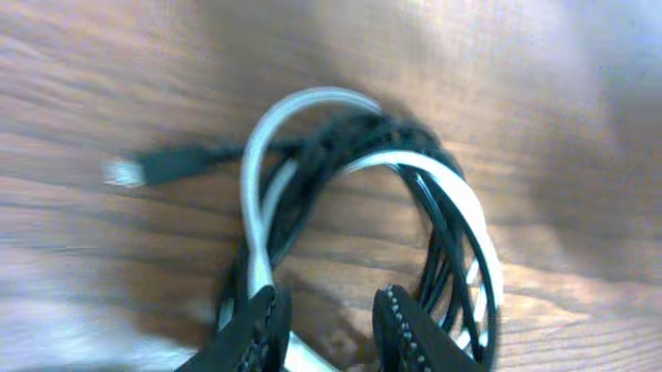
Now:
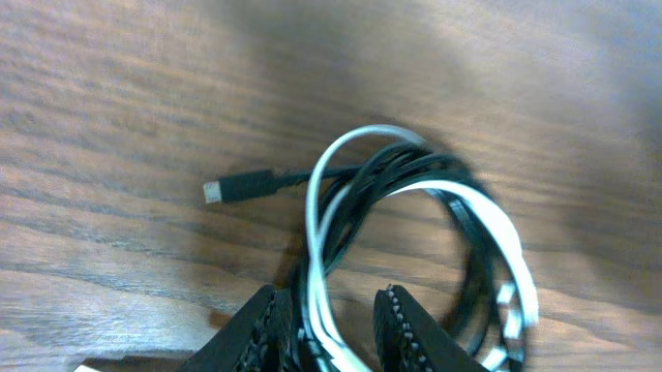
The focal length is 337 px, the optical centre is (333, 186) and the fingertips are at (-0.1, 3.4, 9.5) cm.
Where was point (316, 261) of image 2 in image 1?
[258, 253]
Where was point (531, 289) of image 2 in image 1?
[496, 267]
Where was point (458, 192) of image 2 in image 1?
[423, 167]
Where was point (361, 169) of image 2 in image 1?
[309, 143]
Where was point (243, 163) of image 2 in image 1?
[167, 137]
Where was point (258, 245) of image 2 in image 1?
[190, 234]
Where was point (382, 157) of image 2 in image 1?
[333, 127]
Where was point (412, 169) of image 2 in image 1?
[368, 142]
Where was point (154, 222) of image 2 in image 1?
[57, 212]
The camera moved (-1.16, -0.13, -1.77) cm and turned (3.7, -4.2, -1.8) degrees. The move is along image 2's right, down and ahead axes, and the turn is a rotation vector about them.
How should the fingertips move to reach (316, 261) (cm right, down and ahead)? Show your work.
In image 1: (258, 253)
Lens distortion: small
With the camera's turn undone = (258, 253) rotated by (-3.7, 4.2, 1.8) degrees = (280, 273)
Disparity in x = 280 − 316 = -36 px
Pixels from centre = 280 − 333 = -53 px
Depth = (focal length × move right − pixels from centre × move ahead) ÷ disparity = (337 × (-1.16) − (-53) × (-1.77)) ÷ (-36) = (-390.92 − 93.81) ÷ (-36) = -484.73 ÷ (-36) = 13.5 cm
Right of the camera = (x − centre x) × depth ÷ focal length = (316 − 333) × 13.5 ÷ 337 = -0.7 cm
Down from the camera = (y − centre y) × depth ÷ focal length = (261 − 186) × 13.5 ÷ 337 = 3.0 cm
From the fingertips = (right, down, depth) − fingertips = (-0.7, 3.0, 13.5) − (-0.1, 3.4, 9.5) = (-0.6, -0.4, 4.0) cm
If I closed now, would that point be between the fingertips? no
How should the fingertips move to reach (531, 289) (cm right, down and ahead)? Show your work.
In image 1: (496, 267)
Lens distortion: small, but there's too little parallax to triangulate reliably
Depth by eye ≈ 17.9 cm
Right of the camera ≈ 10.6 cm
Down from the camera ≈ 5.6 cm
From the fingertips = (right, down, depth) − fingertips = (10.6, 5.6, 17.9) − (-0.1, 3.4, 9.5) = (10.7, 2.2, 8.4) cm
If I closed now, would that point be between the fingertips? no
